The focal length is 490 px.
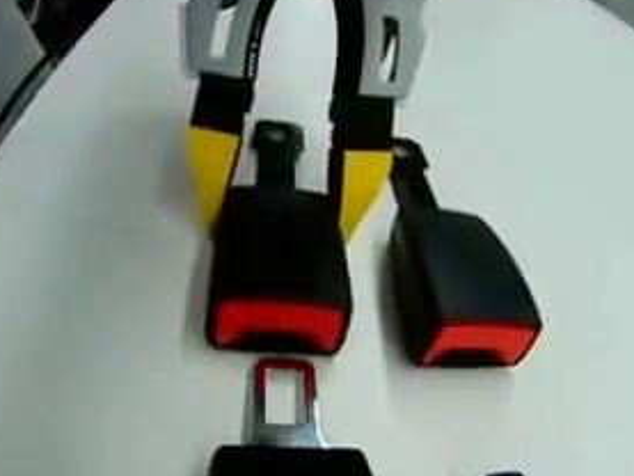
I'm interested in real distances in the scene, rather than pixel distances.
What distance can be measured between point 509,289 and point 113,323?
0.514 ft

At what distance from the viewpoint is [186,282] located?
0.651 feet

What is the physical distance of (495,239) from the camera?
20.5cm

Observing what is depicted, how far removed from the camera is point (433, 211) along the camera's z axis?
214 mm

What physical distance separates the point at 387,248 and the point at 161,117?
0.529 ft

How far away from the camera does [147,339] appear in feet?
0.576

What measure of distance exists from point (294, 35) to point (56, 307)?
0.331 m

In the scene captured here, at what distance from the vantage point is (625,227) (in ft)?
0.975

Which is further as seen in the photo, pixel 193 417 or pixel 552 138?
pixel 552 138

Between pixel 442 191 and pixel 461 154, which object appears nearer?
pixel 442 191

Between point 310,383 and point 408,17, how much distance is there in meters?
0.153

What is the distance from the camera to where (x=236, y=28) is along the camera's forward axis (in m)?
0.173

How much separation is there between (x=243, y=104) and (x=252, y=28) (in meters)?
0.031

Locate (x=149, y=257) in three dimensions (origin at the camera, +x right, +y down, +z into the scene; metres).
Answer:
(-0.073, 0.008, 0.204)

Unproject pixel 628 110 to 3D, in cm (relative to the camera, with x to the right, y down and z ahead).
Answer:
(37.7, -16.3, 48.9)

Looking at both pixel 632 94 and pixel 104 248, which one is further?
pixel 632 94

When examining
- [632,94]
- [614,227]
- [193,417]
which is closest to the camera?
[193,417]

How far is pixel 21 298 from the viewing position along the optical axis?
17.7 centimetres

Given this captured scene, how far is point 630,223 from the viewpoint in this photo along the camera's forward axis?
303mm

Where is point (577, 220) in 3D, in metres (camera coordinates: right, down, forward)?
(0.171, -0.015, 0.288)

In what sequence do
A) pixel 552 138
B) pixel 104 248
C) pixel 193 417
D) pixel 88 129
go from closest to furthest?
pixel 193 417, pixel 104 248, pixel 88 129, pixel 552 138

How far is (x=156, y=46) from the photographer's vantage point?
0.365 meters

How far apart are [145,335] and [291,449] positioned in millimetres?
84
